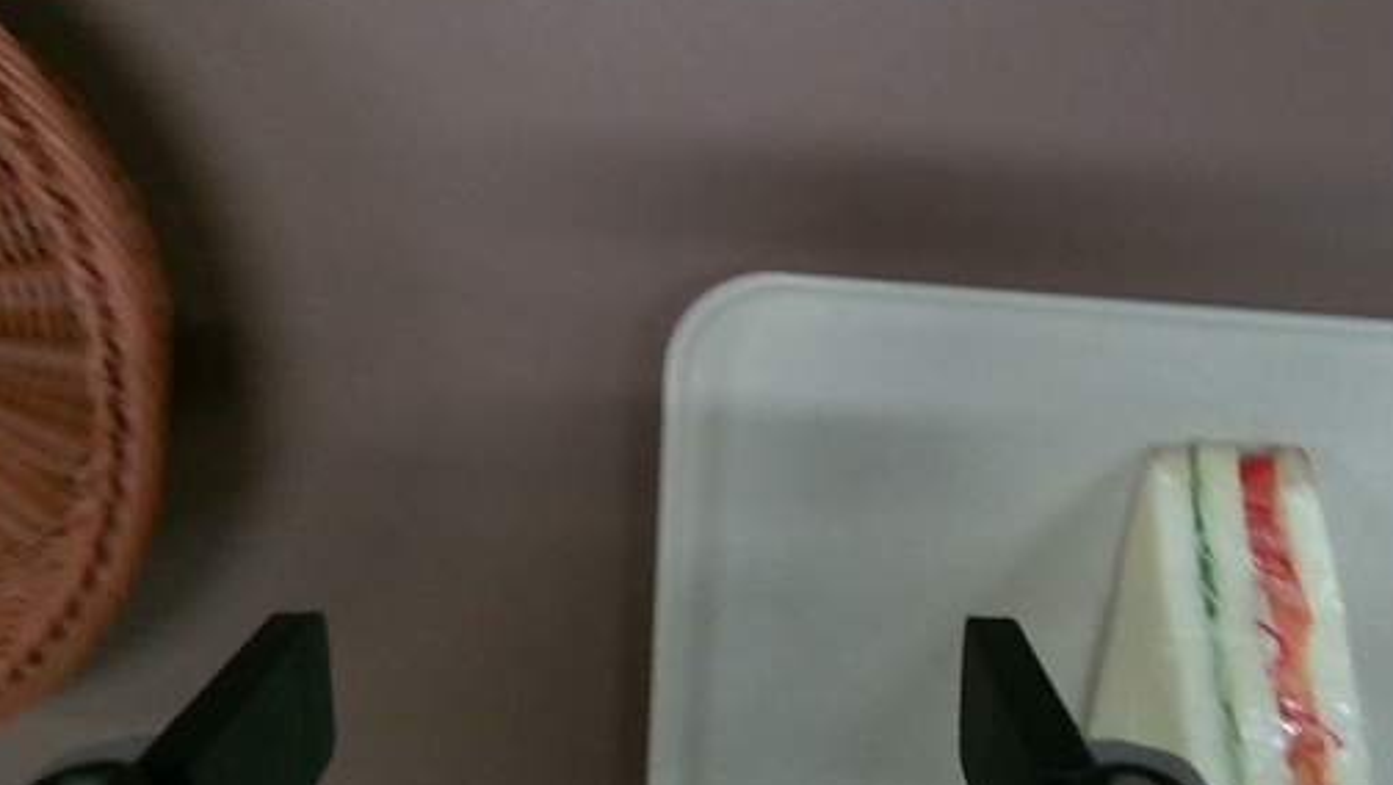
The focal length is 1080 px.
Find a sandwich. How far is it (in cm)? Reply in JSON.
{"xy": [1239, 615], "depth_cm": 30.8}
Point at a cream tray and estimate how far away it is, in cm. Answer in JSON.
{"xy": [896, 521], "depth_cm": 35.4}
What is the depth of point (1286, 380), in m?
0.332
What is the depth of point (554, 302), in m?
0.346
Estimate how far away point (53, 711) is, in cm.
40.0
